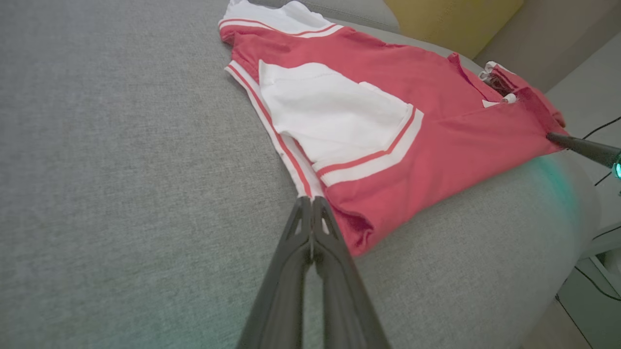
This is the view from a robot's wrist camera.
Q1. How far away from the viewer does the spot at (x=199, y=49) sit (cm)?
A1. Around 19.2 cm.

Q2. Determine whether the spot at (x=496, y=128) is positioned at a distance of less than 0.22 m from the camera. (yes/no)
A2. No.

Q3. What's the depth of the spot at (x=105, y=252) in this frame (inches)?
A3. The camera is 4.0 in from the spot at (x=105, y=252).

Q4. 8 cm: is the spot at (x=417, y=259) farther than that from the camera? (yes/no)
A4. Yes.

